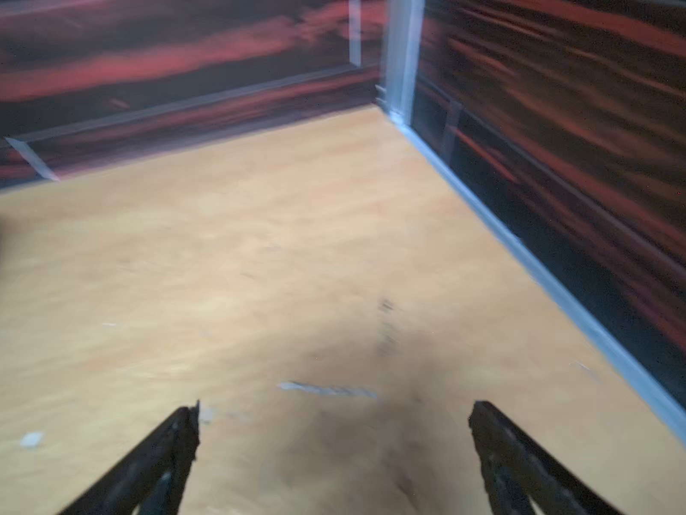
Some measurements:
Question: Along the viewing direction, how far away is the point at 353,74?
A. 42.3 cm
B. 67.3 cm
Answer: A

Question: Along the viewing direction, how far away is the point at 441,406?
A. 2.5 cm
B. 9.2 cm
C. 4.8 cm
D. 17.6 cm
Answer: D

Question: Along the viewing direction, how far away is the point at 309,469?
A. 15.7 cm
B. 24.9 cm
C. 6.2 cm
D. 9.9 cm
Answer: A

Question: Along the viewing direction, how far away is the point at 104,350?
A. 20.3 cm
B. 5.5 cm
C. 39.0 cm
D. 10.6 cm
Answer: A

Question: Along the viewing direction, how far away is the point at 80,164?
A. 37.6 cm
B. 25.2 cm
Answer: A

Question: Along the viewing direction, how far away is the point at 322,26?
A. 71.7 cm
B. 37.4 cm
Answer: B

